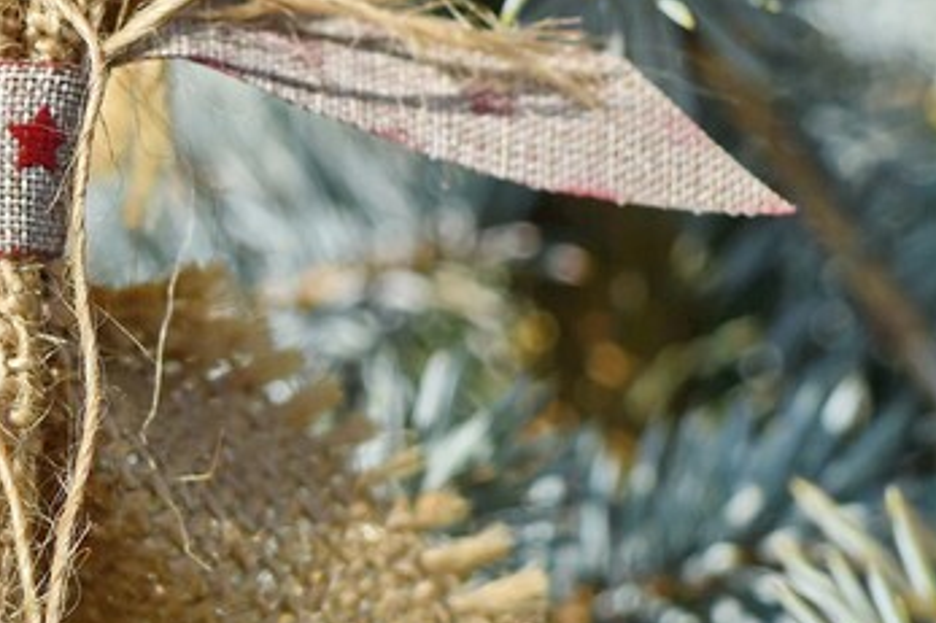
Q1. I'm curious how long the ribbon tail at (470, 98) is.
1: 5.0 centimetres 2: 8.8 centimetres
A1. 1

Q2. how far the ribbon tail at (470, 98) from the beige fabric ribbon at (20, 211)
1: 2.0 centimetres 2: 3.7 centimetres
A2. 2

